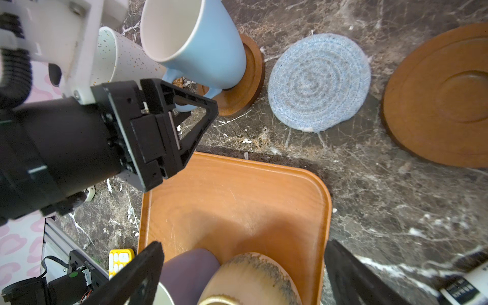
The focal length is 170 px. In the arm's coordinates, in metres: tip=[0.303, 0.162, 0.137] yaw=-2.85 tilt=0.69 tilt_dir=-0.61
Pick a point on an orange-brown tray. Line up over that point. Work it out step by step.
Orange-brown tray: at (238, 190)
Spot straight below the gripper: (290, 204)
Error right in the picture ≈ -0.072 m
Error up in the picture ≈ 0.010 m
Picture right, in the arm's axes = (cos(yaw), sin(yaw)) = (cos(-2.85), sin(-2.85)) = (-0.958, -0.287)
Picture up, in the arm's axes = (-sin(yaw), cos(yaw)) = (0.287, -0.958)
Move = error right × picture right + error up × picture up = -0.072 × (-0.958, -0.287) + 0.010 × (0.287, -0.958) = (0.072, 0.011) m
Goal = tip + move = (0.303, 0.162) + (0.072, 0.011) = (0.375, 0.173) m
Distance to move = √(0.072² + 0.011²) = 0.073 m
Already lined up (within 0.02 m)? 0.073 ≥ 0.02, so no
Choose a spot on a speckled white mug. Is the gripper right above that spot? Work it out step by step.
Speckled white mug: at (118, 61)
Spot straight below the gripper: (290, 204)
Error right in the picture ≈ -0.193 m
Error up in the picture ≈ 0.165 m
Picture right, in the arm's axes = (cos(yaw), sin(yaw)) = (cos(-2.85), sin(-2.85)) = (-0.958, -0.287)
Picture up, in the arm's axes = (-sin(yaw), cos(yaw)) = (0.287, -0.958)
Move = error right × picture right + error up × picture up = -0.193 × (-0.958, -0.287) + 0.165 × (0.287, -0.958) = (0.232, -0.103) m
Goal = tip + move = (0.303, 0.162) + (0.232, -0.103) = (0.535, 0.059) m
Distance to move = √(0.232² + (-0.103)²) = 0.254 m
Lined up (within 0.02 m)? 0.254 ≥ 0.02, so no
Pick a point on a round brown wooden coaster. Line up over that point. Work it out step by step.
Round brown wooden coaster: at (248, 87)
Spot straight below the gripper: (290, 204)
Error right in the picture ≈ -0.052 m
Error up in the picture ≈ 0.142 m
Picture right, in the arm's axes = (cos(yaw), sin(yaw)) = (cos(-2.85), sin(-2.85)) = (-0.958, -0.287)
Picture up, in the arm's axes = (-sin(yaw), cos(yaw)) = (0.287, -0.958)
Move = error right × picture right + error up × picture up = -0.052 × (-0.958, -0.287) + 0.142 × (0.287, -0.958) = (0.091, -0.121) m
Goal = tip + move = (0.303, 0.162) + (0.091, -0.121) = (0.394, 0.041) m
Distance to move = √(0.091² + (-0.121)²) = 0.151 m
Already lined up (within 0.02 m)? 0.151 ≥ 0.02, so no
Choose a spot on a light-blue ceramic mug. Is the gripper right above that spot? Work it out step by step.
Light-blue ceramic mug: at (201, 39)
Spot straight below the gripper: (290, 204)
Error right in the picture ≈ -0.052 m
Error up in the picture ≈ 0.145 m
Picture right, in the arm's axes = (cos(yaw), sin(yaw)) = (cos(-2.85), sin(-2.85)) = (-0.958, -0.287)
Picture up, in the arm's axes = (-sin(yaw), cos(yaw)) = (0.287, -0.958)
Move = error right × picture right + error up × picture up = -0.052 × (-0.958, -0.287) + 0.145 × (0.287, -0.958) = (0.091, -0.124) m
Goal = tip + move = (0.303, 0.162) + (0.091, -0.124) = (0.394, 0.038) m
Distance to move = √(0.091² + (-0.124)²) = 0.154 m
Lined up (within 0.02 m)? 0.154 ≥ 0.02, so no
